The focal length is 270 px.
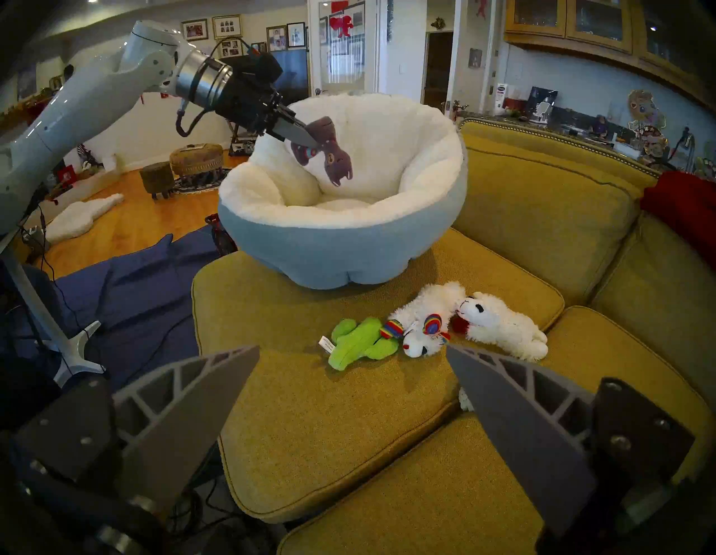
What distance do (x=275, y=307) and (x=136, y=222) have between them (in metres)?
2.72

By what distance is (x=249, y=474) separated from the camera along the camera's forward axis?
12.20 inches

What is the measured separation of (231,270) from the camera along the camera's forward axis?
611mm

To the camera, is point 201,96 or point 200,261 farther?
point 200,261

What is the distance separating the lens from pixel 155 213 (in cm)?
247.5

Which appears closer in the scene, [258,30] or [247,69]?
[247,69]

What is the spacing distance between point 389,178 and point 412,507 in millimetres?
571

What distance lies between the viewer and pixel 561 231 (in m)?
0.56

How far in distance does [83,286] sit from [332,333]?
2122mm

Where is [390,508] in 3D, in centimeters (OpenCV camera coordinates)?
(4.2, 25.9, 26.6)

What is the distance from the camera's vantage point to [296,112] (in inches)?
22.04

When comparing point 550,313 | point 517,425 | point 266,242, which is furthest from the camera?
point 550,313

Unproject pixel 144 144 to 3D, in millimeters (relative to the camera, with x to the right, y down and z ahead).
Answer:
(-3240, -2036, 3696)

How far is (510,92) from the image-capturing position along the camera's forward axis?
62.71 inches

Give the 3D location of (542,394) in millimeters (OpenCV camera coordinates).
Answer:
(54, 34, 70)

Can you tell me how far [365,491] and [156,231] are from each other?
2621 millimetres

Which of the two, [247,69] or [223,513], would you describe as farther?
[223,513]

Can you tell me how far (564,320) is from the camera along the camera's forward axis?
477mm

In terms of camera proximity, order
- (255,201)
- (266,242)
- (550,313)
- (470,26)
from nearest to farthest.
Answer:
(266,242)
(255,201)
(550,313)
(470,26)

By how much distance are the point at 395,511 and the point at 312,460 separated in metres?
0.12

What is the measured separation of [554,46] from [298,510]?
2.23 meters

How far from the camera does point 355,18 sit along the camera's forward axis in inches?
103.52

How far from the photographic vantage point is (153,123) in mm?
3632
